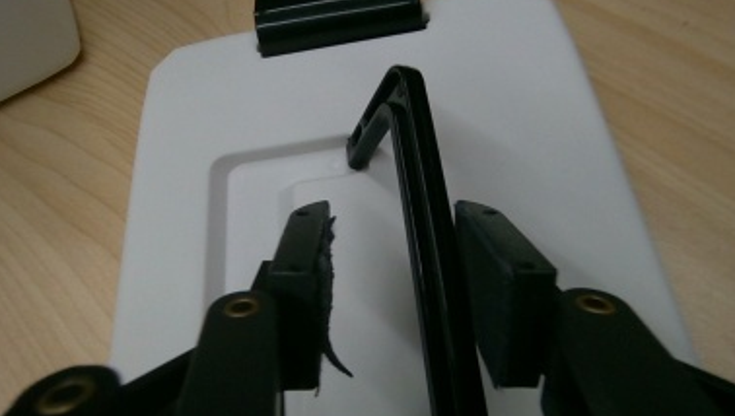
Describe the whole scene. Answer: A white plastic item with a black bar-like handle rests on a light wood-grain surface. Two dark gripper fingers sit on either side of the handle, and the left one has a ragged inner edge. Part of another pale object shows in the top left corner.
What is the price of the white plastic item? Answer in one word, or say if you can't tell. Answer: Unknown
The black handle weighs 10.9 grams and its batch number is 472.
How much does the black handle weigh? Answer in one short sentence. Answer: The black handle weighs 10.9 grams.
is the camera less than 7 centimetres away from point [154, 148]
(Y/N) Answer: N
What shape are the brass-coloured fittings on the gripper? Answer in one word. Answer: Round
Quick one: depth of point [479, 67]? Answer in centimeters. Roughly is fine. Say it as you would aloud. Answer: sixteen centimetres
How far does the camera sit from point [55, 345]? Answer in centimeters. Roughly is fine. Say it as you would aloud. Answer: seventeen centimetres
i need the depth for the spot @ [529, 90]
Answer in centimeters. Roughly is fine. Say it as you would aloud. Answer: sixteen centimetres
